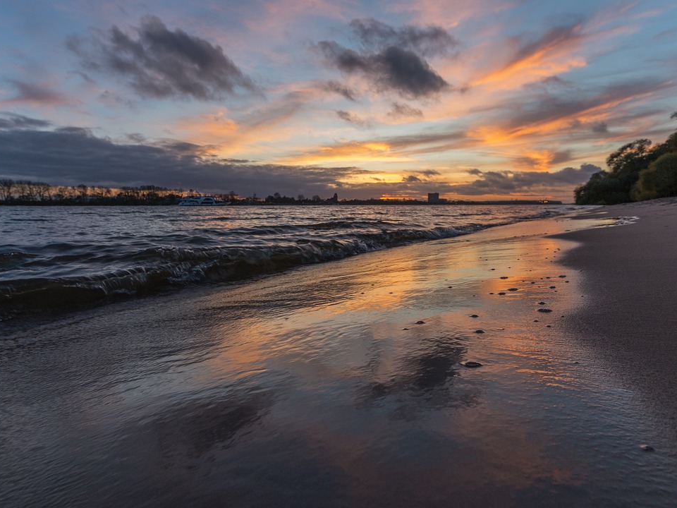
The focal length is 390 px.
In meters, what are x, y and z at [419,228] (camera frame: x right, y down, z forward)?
(3.26, -1.03, 16.60)

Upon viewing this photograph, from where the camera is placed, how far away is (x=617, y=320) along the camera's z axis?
9.52 feet

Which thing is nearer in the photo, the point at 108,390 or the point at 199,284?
the point at 108,390

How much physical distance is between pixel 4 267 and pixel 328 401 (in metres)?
7.30

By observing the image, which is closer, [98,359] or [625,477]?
[625,477]

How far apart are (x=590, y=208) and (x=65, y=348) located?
49764 mm

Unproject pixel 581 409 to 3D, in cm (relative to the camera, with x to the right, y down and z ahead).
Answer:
(94, 61, 165)

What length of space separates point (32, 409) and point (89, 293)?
3.63 meters

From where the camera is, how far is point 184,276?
672cm

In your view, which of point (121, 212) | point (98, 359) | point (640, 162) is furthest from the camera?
point (640, 162)

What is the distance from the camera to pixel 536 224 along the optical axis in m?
18.9

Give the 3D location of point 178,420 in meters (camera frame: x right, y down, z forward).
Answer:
(-0.75, 0.77, 1.75)

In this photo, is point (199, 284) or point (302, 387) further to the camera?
point (199, 284)

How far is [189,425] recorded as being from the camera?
1692 millimetres

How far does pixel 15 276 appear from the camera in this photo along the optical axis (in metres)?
5.34

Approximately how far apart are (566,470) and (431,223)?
844 inches

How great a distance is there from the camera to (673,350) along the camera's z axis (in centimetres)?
224

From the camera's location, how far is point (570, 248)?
25.1 ft

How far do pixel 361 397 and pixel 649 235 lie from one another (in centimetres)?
839

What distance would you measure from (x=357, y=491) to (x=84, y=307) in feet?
15.9

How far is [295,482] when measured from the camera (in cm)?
124

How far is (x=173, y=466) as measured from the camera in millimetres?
1387

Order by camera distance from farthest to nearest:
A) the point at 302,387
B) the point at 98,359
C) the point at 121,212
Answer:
the point at 121,212, the point at 98,359, the point at 302,387
